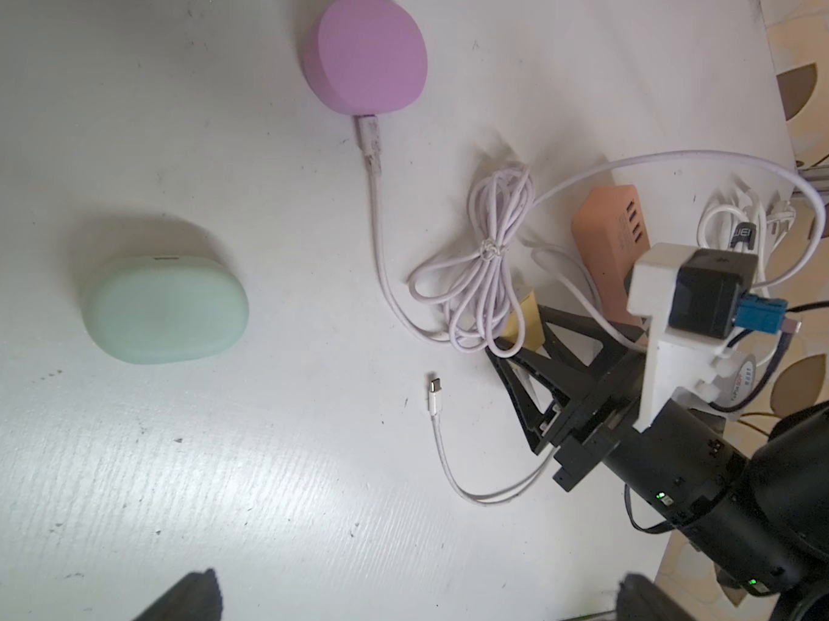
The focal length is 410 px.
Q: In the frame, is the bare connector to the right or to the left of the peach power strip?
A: left
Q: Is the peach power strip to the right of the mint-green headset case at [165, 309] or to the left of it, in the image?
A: right
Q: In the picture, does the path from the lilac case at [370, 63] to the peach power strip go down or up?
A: down
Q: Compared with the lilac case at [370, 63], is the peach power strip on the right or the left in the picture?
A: right
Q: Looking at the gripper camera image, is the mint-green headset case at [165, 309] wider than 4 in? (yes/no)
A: no
